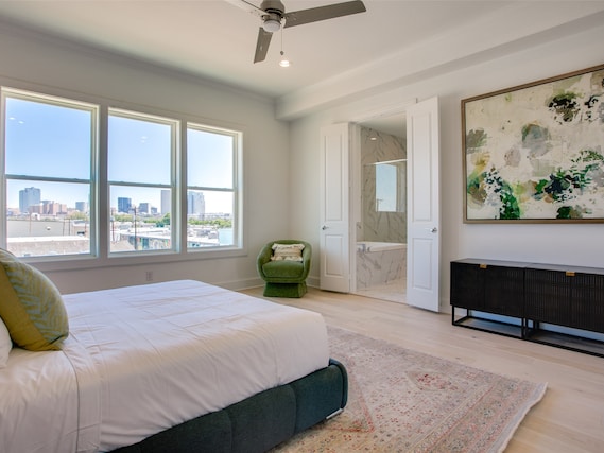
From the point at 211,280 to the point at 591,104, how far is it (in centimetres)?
472

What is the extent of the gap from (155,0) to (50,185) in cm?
232

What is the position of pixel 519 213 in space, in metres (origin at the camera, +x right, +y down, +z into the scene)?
(2.18, -0.13, 3.49)

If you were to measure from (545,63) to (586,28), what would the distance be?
372 mm

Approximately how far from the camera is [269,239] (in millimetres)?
5758

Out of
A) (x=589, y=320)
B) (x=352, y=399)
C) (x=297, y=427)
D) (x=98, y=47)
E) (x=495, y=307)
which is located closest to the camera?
(x=297, y=427)

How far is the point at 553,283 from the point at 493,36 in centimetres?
236

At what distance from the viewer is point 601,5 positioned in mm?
2767

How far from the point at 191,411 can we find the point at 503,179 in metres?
3.60

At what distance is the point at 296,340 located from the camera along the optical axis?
5.60 feet

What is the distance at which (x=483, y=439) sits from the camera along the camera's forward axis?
1.71 m

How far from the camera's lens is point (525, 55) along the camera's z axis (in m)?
3.46

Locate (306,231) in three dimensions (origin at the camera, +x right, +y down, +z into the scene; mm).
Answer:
(69, 89, 5779)

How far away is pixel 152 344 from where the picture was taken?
1371 mm

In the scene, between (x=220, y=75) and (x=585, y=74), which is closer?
(x=585, y=74)

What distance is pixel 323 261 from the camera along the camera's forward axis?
5380 millimetres

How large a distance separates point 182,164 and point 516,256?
4206mm

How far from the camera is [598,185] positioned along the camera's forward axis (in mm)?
3027

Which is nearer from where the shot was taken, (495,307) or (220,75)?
(495,307)

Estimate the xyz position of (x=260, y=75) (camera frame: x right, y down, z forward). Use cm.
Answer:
(-57, -207, 472)

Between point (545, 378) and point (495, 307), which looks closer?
point (545, 378)

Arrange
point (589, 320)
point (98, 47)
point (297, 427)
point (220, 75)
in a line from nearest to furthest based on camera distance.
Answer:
point (297, 427) → point (589, 320) → point (98, 47) → point (220, 75)

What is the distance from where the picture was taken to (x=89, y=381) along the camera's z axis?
3.68 ft
